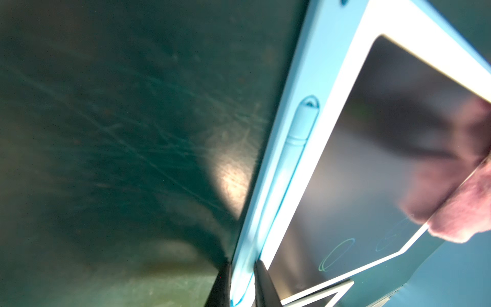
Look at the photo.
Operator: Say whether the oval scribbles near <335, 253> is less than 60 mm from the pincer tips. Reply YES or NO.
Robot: NO.
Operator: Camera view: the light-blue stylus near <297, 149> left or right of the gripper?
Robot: right
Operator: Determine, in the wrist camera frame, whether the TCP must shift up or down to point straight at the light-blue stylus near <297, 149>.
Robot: up
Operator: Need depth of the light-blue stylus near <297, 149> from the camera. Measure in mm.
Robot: 65
